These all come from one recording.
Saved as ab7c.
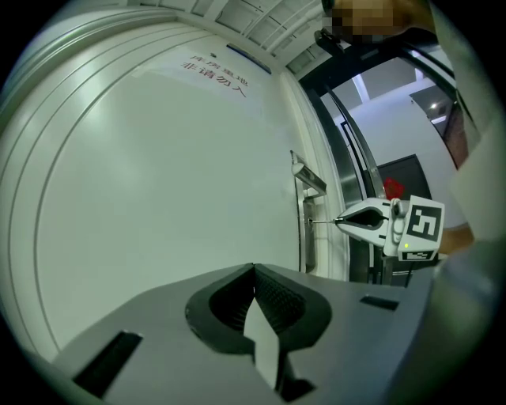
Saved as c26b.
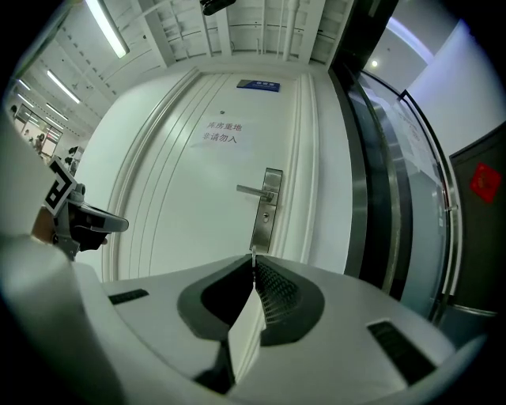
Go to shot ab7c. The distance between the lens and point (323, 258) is twenty-eight centimetres.
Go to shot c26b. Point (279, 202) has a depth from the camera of forty-seven centimetres.
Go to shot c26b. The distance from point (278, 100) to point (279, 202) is sixty-eight centimetres.
